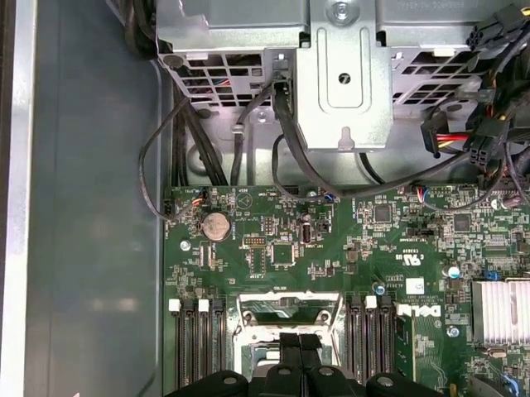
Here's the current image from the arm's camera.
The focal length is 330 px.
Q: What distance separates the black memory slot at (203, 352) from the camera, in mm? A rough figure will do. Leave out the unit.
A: 237
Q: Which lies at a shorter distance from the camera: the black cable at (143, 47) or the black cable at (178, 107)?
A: black cable at (143, 47)
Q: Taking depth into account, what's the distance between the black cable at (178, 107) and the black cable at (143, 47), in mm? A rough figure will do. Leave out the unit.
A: 48
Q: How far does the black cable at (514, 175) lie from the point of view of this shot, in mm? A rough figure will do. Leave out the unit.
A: 230
